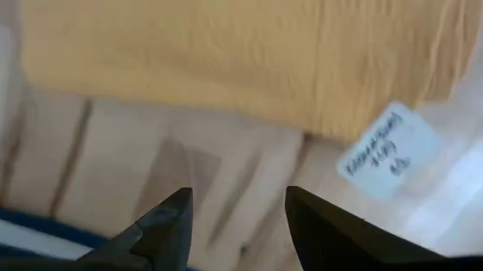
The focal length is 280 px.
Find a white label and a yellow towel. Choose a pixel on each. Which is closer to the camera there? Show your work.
White label: at (397, 146), depth ≈ 21.0 cm
Yellow towel: at (303, 64), depth ≈ 17.0 cm
Compare the depths: 17.0 < 21.0
Closer: yellow towel
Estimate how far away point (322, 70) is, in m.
0.174
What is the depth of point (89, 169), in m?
0.176
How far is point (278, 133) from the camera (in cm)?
18.9
